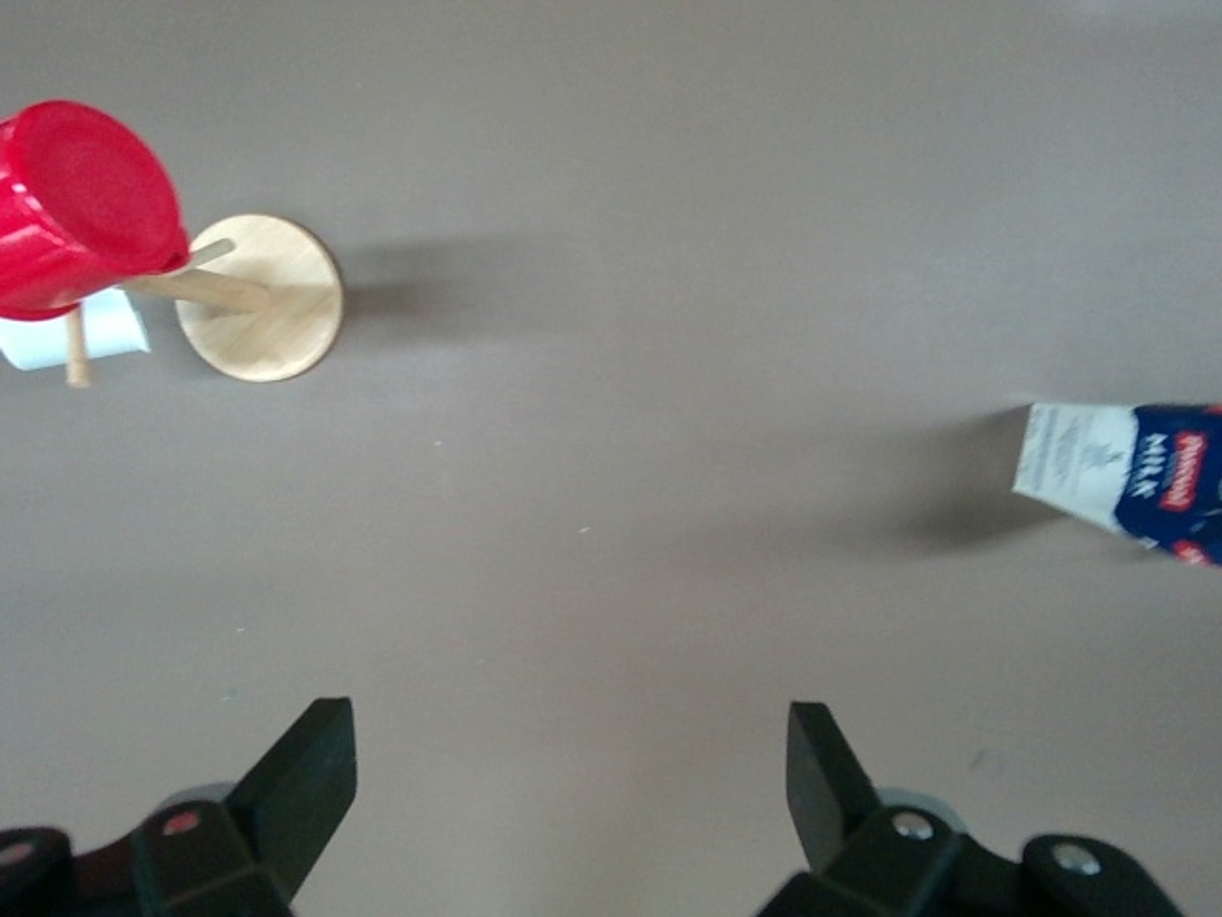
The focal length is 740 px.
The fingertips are 42 centimeters off the table.
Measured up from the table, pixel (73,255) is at 30 centimeters.
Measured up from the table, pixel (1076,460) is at 7 centimeters.
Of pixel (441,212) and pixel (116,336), pixel (116,336) is higher.
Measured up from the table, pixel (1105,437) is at 9 centimeters.
